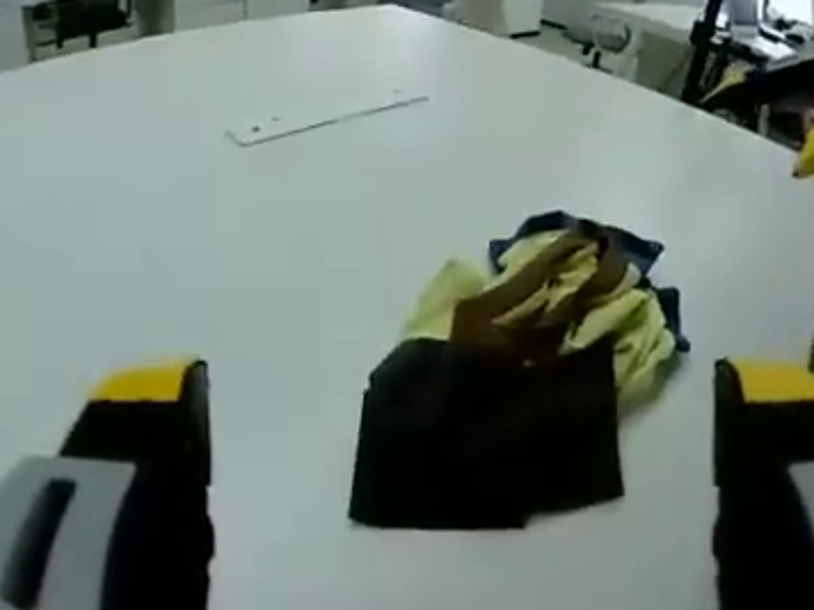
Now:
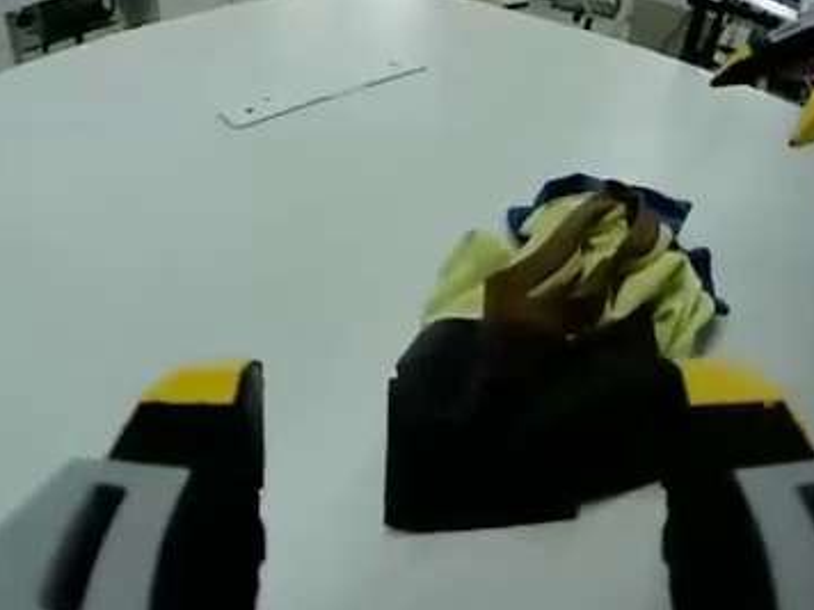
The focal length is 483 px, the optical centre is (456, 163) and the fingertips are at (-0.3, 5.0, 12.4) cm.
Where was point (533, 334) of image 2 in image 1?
[495, 358]
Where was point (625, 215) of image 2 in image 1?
[596, 253]
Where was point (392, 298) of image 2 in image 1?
[374, 316]
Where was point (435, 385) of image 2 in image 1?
[404, 397]
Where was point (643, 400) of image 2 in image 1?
[599, 424]
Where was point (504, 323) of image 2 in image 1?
[469, 346]
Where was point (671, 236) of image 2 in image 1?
[639, 275]
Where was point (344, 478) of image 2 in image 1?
[314, 478]
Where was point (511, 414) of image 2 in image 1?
[470, 428]
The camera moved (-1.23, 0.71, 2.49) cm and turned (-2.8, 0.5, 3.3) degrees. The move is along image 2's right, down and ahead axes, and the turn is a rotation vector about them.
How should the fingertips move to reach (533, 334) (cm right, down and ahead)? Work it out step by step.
In image 1: (495, 358)
Lens distortion: small
Without the rotation = (495, 358) rotated by (2.8, -0.5, -3.3) degrees = (500, 329)
Disparity in x = 500 - 533 = -33 px
Pixels from centre = 500 - 456 = 44 px
Depth = (focal length × move right - pixels from centre × move ahead) / disparity = (483 × (-1.23) - 44 × 2.49) / (-33) = (-594.09 - 109.56) / (-33) = -703.65 / (-33) = 21.3 cm
Right of the camera ≈ 3.6 cm
Down from the camera ≈ 8.0 cm
From the fingertips = (right, down, depth) - fingertips = (3.6, 8.0, 21.3) - (-0.3, 5.0, 12.4) = (3.9, 3.0, 8.9) cm
If I closed now, would that point be between the fingertips? no
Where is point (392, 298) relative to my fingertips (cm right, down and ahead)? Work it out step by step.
In image 1: (374, 316)
Lens distortion: too large to triangulate
Estimated depth ≈ 29.9 cm
Right of the camera ≈ -4.1 cm
Down from the camera ≈ 8.6 cm
From the fingertips = (right, down, depth) - fingertips = (-4.1, 8.6, 29.9) - (-0.3, 5.0, 12.4) = (-3.8, 3.6, 17.5) cm
If I closed now, would that point be between the fingertips? no
